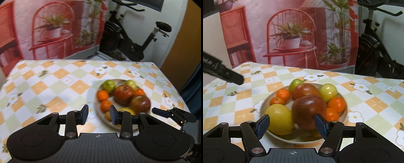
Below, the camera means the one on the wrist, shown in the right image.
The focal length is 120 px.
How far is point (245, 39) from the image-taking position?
769mm

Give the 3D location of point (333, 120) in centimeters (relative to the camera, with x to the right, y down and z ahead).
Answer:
(5.6, 7.0, 20.6)

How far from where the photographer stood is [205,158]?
33 mm

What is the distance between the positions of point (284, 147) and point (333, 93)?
0.518 ft

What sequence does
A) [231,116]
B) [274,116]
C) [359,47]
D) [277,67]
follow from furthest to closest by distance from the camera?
[359,47]
[277,67]
[231,116]
[274,116]

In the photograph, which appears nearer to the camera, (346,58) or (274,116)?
(274,116)

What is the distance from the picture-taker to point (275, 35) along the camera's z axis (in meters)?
0.847

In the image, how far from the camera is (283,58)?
37.54 inches

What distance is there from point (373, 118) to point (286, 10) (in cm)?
88.7

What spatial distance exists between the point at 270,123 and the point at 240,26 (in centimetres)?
81.8

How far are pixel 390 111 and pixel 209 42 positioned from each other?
1.431 m

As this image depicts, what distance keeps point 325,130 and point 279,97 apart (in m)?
0.192

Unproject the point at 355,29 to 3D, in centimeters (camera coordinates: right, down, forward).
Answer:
(53.7, -53.8, 104.3)

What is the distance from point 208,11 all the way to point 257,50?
891 millimetres

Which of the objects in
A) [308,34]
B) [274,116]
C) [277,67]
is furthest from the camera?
[308,34]

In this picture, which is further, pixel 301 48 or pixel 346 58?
pixel 346 58

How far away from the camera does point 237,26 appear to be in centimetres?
70.2

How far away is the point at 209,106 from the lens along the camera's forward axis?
0.295m

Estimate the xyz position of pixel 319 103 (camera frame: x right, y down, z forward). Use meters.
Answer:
(0.025, 0.034, 0.182)

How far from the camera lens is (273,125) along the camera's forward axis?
0.187 metres

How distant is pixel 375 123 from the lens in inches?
8.44

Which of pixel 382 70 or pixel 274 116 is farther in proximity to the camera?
pixel 382 70

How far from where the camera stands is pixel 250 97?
33.6 centimetres
